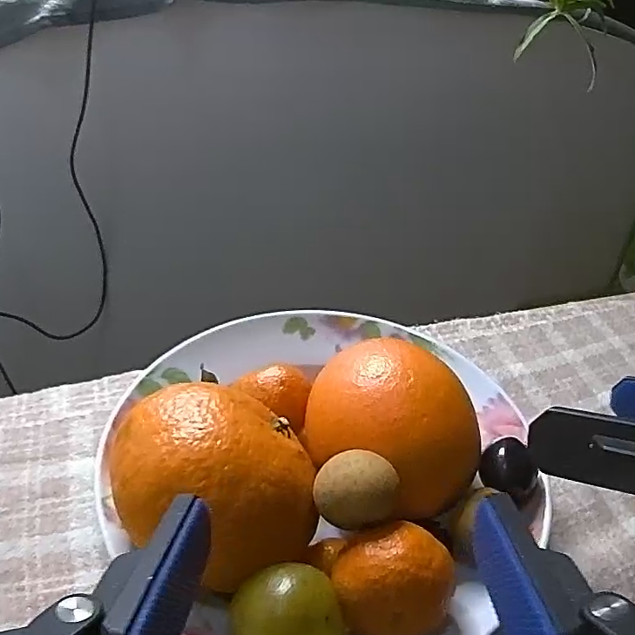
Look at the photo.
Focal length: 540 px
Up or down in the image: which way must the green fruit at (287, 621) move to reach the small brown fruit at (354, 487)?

Up.

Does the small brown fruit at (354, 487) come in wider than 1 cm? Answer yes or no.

Yes.

